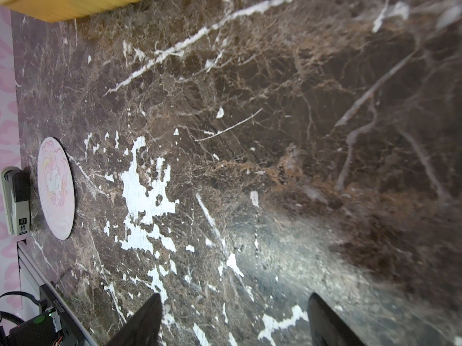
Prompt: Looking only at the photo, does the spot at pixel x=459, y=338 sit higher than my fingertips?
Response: no

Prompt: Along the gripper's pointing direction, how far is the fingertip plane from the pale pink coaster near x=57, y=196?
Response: 236 millimetres

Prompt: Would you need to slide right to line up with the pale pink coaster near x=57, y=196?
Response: no

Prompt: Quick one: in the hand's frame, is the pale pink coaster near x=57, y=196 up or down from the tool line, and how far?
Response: down: 106 millimetres

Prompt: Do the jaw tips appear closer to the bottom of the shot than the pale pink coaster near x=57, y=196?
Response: yes

